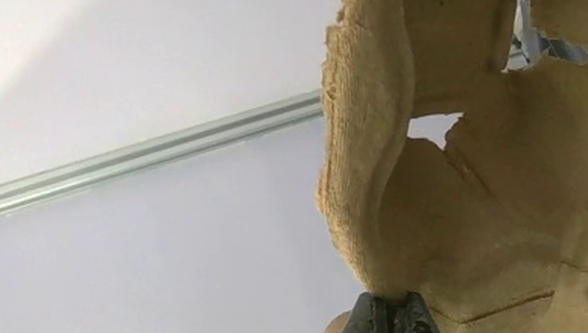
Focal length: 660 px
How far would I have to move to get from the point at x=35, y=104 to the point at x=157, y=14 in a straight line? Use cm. 20.8 centimeters
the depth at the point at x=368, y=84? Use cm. 11.3 centimeters
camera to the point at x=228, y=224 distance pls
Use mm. 938 millimeters
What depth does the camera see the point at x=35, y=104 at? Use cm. 84.3 centimeters
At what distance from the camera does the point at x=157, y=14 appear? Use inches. 29.3 inches
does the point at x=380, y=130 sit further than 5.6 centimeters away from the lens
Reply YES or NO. YES
